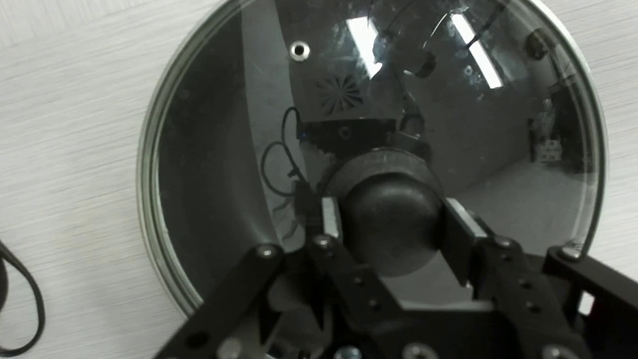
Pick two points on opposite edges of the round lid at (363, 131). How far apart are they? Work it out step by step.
Actual span ≈ 24.2 cm
Opposite edges: (139, 167), (595, 95)
Apparent span = sqrt((595 - 139)^2 + (167 - 95)^2) = 462 px
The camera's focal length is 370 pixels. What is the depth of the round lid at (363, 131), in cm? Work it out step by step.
Distance from the camera = focal length * actual span / apparent span = 370 * 24.2 / 462 = 19.4 cm
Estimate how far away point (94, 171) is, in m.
0.334
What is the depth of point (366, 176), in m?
0.166
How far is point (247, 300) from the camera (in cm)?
9.6
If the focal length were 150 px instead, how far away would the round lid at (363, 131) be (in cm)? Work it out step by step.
Distance from the camera = focal length * actual span / apparent span = 150 * 24.2 / 462 = 7.9 cm
